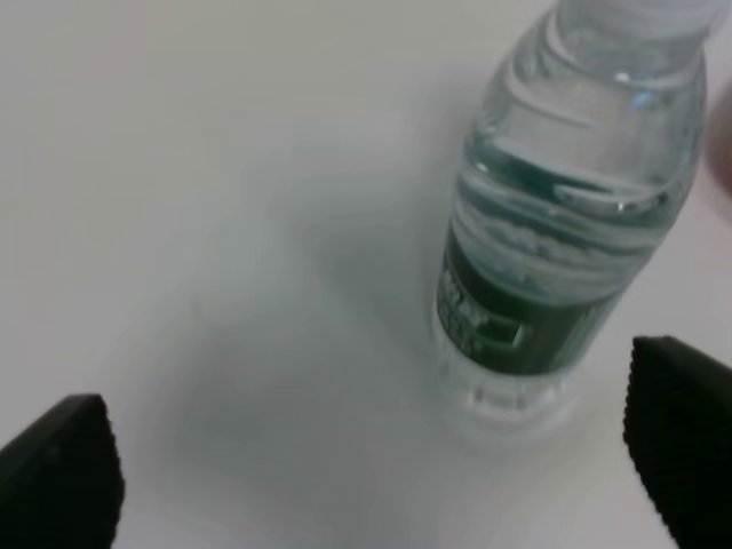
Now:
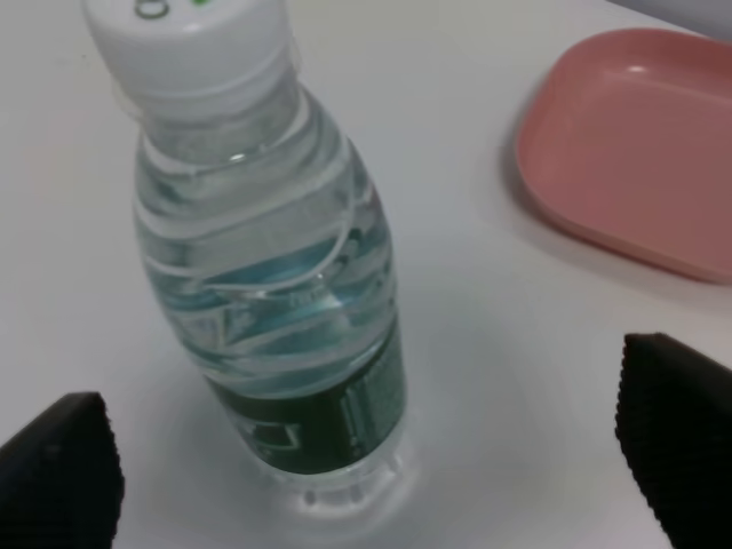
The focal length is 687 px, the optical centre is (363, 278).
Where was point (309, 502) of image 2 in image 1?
[477, 398]
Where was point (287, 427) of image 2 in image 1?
[521, 327]
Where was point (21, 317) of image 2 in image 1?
[234, 170]
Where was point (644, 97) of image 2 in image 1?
out of view
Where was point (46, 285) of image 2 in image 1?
[258, 146]
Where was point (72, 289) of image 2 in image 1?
[281, 156]
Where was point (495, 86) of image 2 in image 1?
[709, 57]
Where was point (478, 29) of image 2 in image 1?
out of view
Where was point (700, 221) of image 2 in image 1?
out of view
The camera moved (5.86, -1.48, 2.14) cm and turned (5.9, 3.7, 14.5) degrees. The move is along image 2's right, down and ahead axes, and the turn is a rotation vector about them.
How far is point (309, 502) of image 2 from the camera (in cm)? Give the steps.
Same point in image 1: (477, 398)
Lens distortion: small
Corrected for the turn = (477, 398) rotated by (-5.9, -3.7, -14.5) degrees = (470, 443)
Parallax in x = 470 - 309 = 161 px
Pixels from centre = 470 - 363 = 107 px
Depth = (focal length * move right - pixels from centre * move ahead) / parallax = (687 * 5.86 - 107 * 2.14) / 161 = (4025.82 - 228.98) / 161 = 3796.84 / 161 = 23.6 cm
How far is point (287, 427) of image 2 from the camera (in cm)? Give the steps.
Same point in image 1: (521, 327)
Lens distortion: small
Corrected for the turn = (521, 327) rotated by (-5.9, -3.7, -14.5) degrees = (493, 361)
Parallax in x = 493 - 287 = 206 px
Pixels from centre = 493 - 363 = 130 px
Depth = (focal length * move right - pixels from centre * move ahead) / parallax = (687 * 5.86 - 130 * 2.14) / 206 = (4025.82 - 278.2) / 206 = 3747.62 / 206 = 18.2 cm
